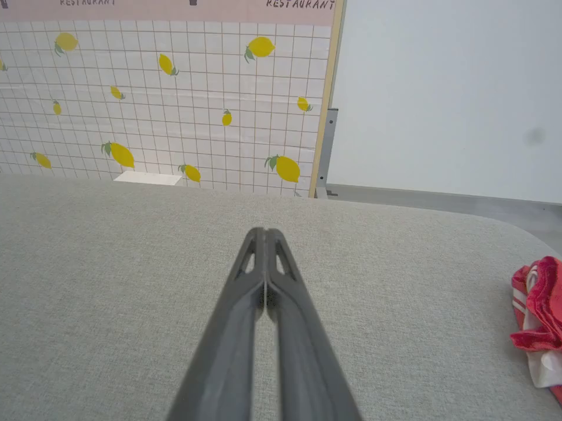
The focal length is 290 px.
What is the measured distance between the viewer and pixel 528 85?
958 mm

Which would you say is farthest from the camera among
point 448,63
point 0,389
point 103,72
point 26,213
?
point 448,63

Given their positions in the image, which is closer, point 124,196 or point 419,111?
point 124,196

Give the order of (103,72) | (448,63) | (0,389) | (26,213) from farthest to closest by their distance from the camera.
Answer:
(448,63), (103,72), (26,213), (0,389)

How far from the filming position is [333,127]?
1.03 metres

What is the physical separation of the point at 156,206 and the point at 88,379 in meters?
0.25

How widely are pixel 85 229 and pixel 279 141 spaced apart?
66.8cm

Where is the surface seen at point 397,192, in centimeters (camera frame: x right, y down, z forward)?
(45.5, -7.0, 117.6)

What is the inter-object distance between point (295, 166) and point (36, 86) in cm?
88.5

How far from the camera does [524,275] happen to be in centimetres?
30.9

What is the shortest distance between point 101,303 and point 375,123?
100.6 cm

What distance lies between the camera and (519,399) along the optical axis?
8.88 inches

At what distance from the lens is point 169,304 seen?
25.8 cm

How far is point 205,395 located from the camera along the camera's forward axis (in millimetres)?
52

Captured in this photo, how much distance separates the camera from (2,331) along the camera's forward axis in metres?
0.22

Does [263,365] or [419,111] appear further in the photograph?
[419,111]

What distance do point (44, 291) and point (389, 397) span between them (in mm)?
312

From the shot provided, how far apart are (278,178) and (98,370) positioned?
82.0 centimetres

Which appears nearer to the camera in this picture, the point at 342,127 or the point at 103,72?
the point at 103,72

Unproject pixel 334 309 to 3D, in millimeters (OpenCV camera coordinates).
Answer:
(49, 91, 274)

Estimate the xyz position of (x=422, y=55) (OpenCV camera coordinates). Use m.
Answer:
(0.439, -0.482, 0.928)

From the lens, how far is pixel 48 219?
0.35 m

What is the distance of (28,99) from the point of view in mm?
874
